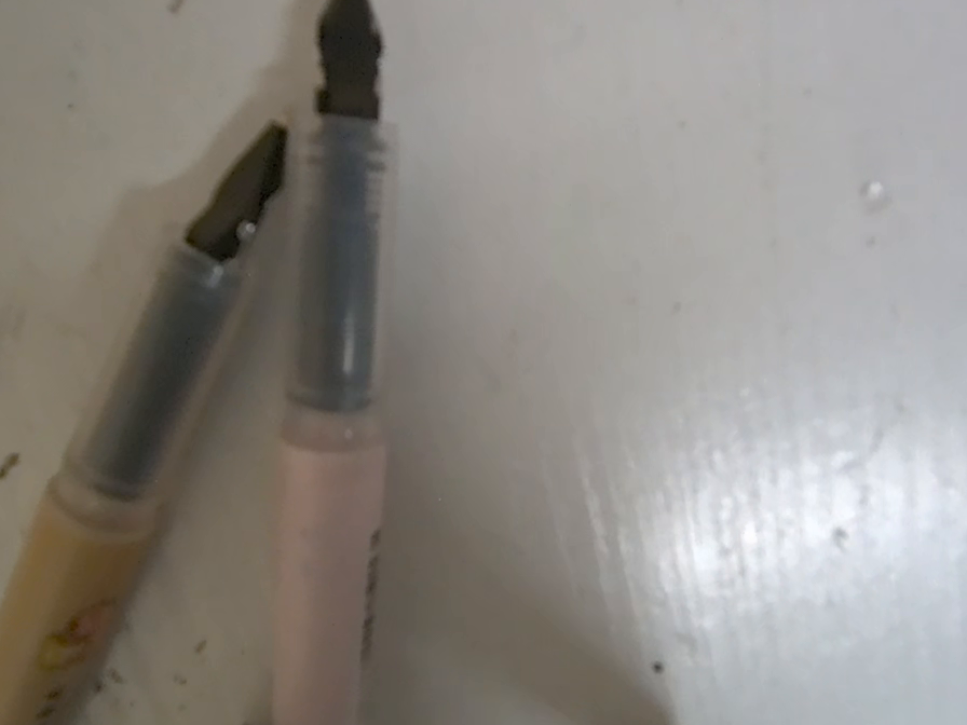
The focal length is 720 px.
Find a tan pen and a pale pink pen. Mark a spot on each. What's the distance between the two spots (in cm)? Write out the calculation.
Tan pen: at (103, 502), depth ≈ 7.7 cm
Pale pink pen: at (332, 448), depth ≈ 7.9 cm
Gap in the image plane ≈ 2.5 cm
Depth gap = 7.9 − 7.7 = 0.2 cm
Straight-line distance = √(gap in the image plane² + depth gap²) = √(2.5² + 0.2²) = 2.5 cm
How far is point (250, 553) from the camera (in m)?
0.09
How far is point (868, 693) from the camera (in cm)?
9.4
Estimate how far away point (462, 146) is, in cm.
7.7
